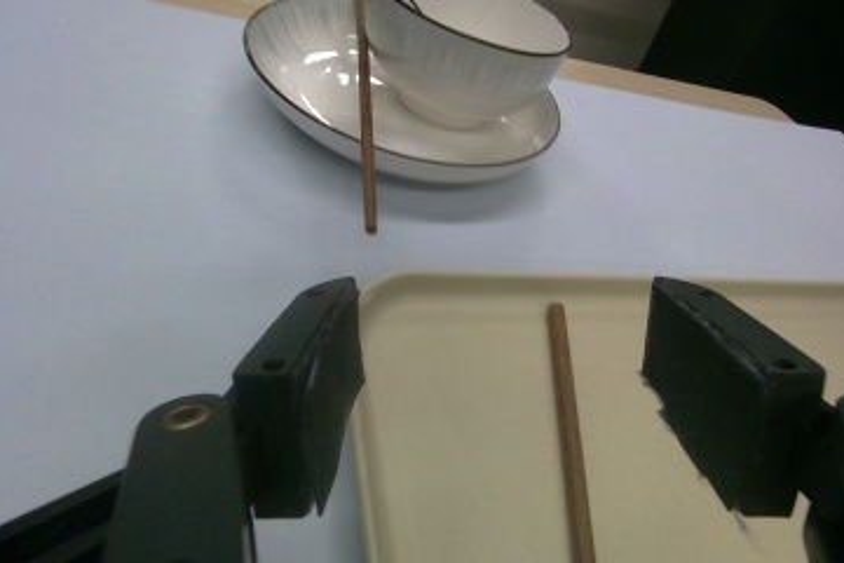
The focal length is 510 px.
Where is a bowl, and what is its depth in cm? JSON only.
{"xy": [470, 52], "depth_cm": 23.9}
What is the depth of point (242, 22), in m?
0.329
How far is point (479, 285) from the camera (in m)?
0.221
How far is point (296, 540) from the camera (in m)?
0.143
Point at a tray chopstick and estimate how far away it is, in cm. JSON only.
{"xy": [577, 498], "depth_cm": 17.2}
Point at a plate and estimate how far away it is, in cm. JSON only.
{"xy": [301, 50], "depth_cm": 30.4}
